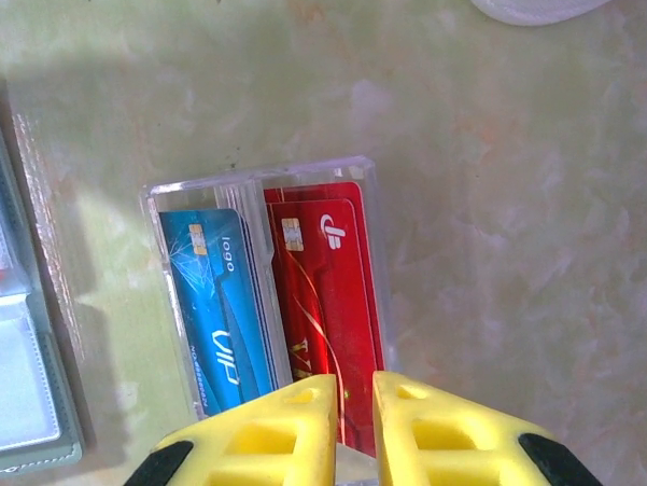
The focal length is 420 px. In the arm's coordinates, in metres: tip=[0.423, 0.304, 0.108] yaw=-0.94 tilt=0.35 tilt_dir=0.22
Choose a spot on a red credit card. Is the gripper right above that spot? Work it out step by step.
Red credit card: at (321, 264)
Going straight down, the gripper lands at: (338, 338)
Offset right in the image ≈ -0.005 m
Offset up in the image ≈ 0.022 m
Image right, in the arm's axes = (cos(yaw), sin(yaw)) = (cos(-0.94), sin(-0.94)) = (0.590, -0.808)
Image up, in the arm's axes = (-sin(yaw), cos(yaw)) = (0.808, 0.590)
Move = offset right × image right + offset up × image up = -0.005 × (0.590, -0.808) + 0.022 × (0.808, 0.590) = (0.015, 0.017) m
Target = tip + move = (0.423, 0.304) + (0.015, 0.017) = (0.438, 0.321) m
Distance to move = √(0.015² + 0.017²) = 0.023 m
Lined up (within 0.02 m)? 0.023 ≥ 0.02, so no
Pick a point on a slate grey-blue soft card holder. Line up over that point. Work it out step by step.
Slate grey-blue soft card holder: at (39, 426)
Going straight down, the gripper lands at: (338, 338)
Offset right in the image ≈ -0.120 m
Offset up in the image ≈ -0.050 m
Image right, in the arm's axes = (cos(yaw), sin(yaw)) = (cos(-0.94), sin(-0.94)) = (0.590, -0.808)
Image up, in the arm's axes = (-sin(yaw), cos(yaw)) = (0.808, 0.590)
Move = offset right × image right + offset up × image up = -0.120 × (0.590, -0.808) + (-0.050) × (0.808, 0.590) = (-0.111, 0.067) m
Target = tip + move = (0.423, 0.304) + (-0.111, 0.067) = (0.312, 0.371) m
Distance to move = √((-0.111)² + 0.067²) = 0.130 m
Lined up to begin with (within 0.02 m)? 0.130 ≥ 0.02, so no
